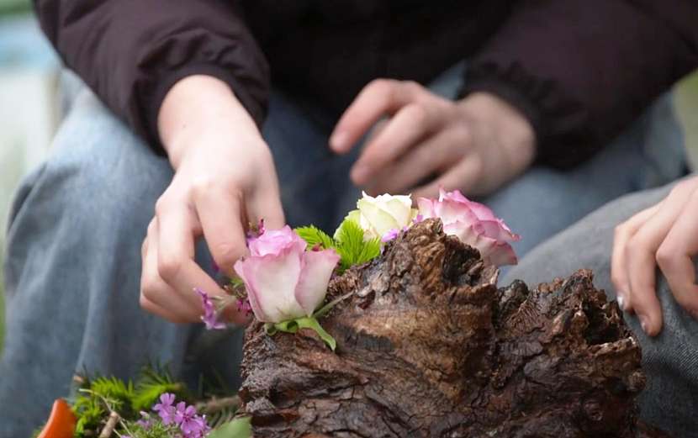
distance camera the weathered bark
Approx. 30.3 inches
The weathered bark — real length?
Approx. 8.1 inches
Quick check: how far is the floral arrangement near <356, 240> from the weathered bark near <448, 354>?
Approx. 3.9 inches
